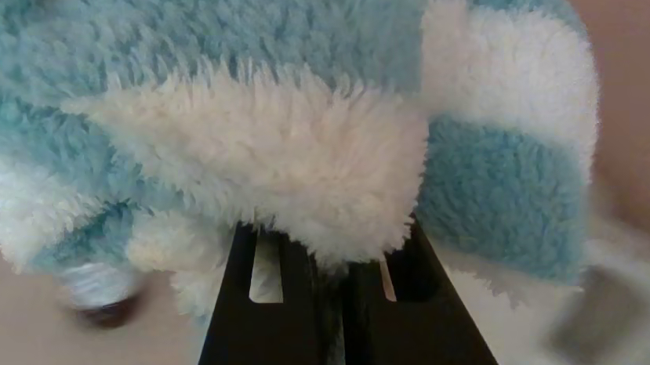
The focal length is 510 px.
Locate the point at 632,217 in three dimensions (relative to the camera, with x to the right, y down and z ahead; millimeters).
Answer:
(193, 22, 334)

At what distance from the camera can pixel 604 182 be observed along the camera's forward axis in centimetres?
35.3

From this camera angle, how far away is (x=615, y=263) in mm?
284

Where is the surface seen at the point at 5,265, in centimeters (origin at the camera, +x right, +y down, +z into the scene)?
(-29.5, 7.7, 44.1)

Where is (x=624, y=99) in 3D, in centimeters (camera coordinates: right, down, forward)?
(19.0, -5.3, 33.6)

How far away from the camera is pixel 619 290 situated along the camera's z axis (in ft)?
0.95

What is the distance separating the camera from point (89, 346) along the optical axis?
15.72 inches

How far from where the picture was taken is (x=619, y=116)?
337mm

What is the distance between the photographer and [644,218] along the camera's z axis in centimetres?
32.6

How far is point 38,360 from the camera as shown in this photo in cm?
38.3

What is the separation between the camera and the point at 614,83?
1.131ft

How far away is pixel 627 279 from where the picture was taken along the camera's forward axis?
281 mm
